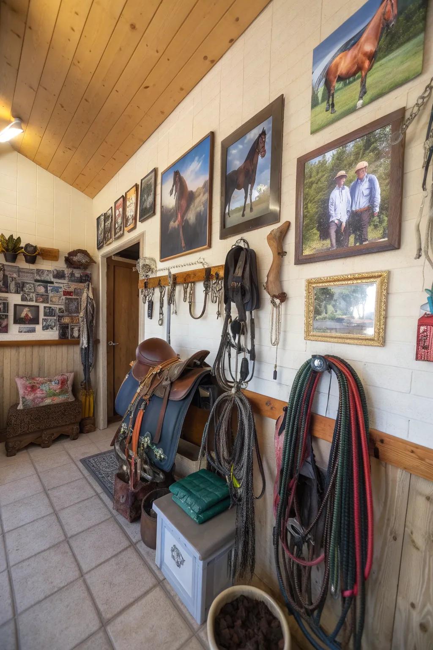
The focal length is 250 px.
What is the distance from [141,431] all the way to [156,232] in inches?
67.3

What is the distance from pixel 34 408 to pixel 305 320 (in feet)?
10.4

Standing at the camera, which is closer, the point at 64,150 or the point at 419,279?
the point at 419,279

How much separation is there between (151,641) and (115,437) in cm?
101

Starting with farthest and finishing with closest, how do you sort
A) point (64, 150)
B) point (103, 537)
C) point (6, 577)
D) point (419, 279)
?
point (64, 150)
point (103, 537)
point (6, 577)
point (419, 279)

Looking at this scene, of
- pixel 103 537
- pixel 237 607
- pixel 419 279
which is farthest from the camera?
pixel 103 537

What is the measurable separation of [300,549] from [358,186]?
58.7 inches

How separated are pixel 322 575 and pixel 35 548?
1701 mm

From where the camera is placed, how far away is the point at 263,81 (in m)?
1.39

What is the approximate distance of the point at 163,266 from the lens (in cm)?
226

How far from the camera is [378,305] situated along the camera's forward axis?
96 centimetres

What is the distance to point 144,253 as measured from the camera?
8.29 feet

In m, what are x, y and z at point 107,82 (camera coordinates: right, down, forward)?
(-0.81, -1.81, 1.90)

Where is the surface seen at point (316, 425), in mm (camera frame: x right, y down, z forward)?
(444, 447, 1134)

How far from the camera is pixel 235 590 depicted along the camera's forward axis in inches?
44.3

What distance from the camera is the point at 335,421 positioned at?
1.08 meters

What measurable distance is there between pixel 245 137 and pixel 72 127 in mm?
1973

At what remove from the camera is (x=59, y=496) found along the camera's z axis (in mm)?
2109

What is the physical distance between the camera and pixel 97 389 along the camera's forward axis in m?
3.55

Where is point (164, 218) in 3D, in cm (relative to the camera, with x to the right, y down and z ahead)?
(-45, -92, 220)

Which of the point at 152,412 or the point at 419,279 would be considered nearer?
the point at 419,279

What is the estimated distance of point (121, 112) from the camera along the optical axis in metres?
2.15

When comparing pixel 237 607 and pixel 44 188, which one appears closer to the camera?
pixel 237 607
